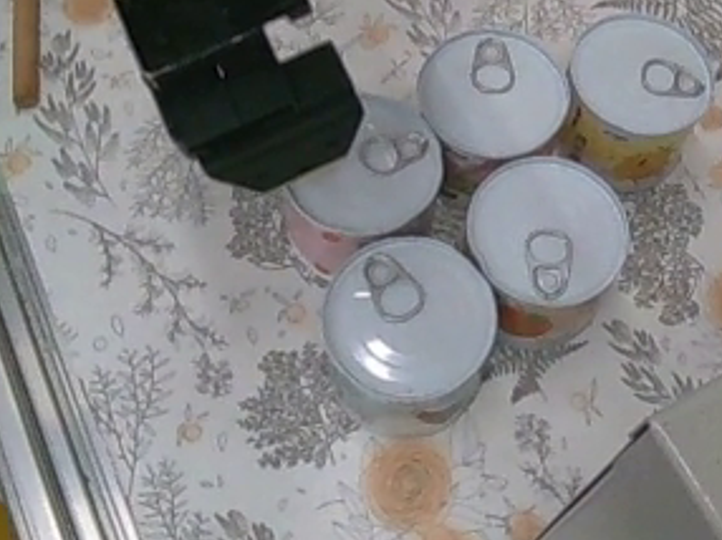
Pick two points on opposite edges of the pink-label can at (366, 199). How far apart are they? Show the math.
Real size ≈ 8.8 cm
Opposite edges: (309, 266), (428, 128)
Size in pixels = √((428 - 309)² + (266 - 128)²) = 182 px
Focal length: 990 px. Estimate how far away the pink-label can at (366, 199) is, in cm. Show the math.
Depth = focal length × real size / size in pixels = 990 × 8.8 / 182 = 47.9 cm
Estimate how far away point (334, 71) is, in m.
0.346
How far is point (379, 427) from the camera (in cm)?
44.7
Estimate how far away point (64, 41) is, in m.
0.541
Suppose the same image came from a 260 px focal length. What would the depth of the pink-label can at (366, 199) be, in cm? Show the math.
Depth = focal length × real size / size in pixels = 260 × 8.8 / 182 = 12.6 cm
